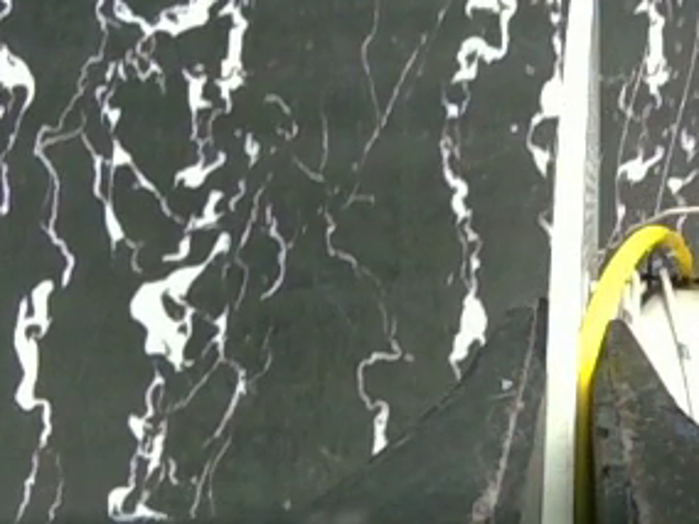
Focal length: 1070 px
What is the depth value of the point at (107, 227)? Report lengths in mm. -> 480 mm.
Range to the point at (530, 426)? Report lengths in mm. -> 101 mm.
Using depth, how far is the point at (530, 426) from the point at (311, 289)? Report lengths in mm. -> 357 mm.
